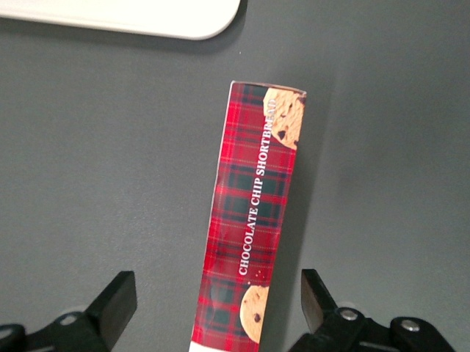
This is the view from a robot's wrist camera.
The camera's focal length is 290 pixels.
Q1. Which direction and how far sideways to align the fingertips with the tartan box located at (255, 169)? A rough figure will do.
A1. right: 2cm

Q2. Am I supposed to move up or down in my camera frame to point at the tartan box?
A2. up

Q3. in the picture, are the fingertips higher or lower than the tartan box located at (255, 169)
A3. lower

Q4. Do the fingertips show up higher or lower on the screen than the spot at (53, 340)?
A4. higher

